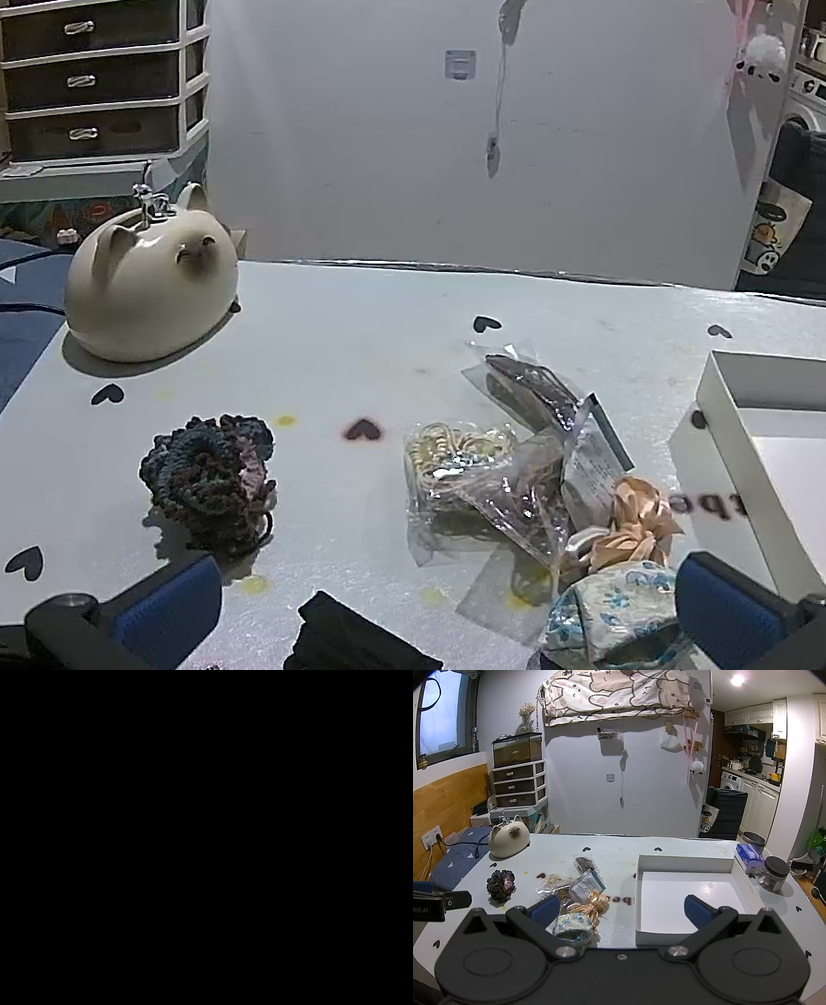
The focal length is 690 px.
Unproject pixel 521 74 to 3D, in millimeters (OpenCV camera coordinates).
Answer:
(200, -504, 1242)

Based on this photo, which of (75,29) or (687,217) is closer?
(75,29)

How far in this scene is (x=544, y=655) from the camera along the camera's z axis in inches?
14.30

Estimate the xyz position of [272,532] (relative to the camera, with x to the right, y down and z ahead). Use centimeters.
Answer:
(-9.4, 12.9, 43.3)

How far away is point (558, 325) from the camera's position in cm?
68.5

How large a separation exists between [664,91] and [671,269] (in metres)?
0.41

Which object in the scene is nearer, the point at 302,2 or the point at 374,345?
the point at 374,345

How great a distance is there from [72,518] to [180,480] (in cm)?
10.5

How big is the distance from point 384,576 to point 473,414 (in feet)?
0.59

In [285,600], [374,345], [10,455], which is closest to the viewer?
[285,600]

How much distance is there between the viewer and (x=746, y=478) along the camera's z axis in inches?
18.38

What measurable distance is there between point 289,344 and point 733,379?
405mm

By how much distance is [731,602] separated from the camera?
0.11 meters

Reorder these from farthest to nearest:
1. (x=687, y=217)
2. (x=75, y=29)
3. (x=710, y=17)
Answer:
(x=687, y=217), (x=710, y=17), (x=75, y=29)

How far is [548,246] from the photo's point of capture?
4.669ft

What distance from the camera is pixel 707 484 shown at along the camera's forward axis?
0.49m

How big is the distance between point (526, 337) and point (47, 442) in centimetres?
44.3

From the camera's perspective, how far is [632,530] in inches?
16.40

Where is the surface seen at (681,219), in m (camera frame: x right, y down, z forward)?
(0.569, -0.256, 1.386)

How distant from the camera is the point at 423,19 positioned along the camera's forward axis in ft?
3.90

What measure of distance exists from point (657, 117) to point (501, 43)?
0.35 metres

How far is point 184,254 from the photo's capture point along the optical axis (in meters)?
0.58

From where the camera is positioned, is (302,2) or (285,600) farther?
(302,2)
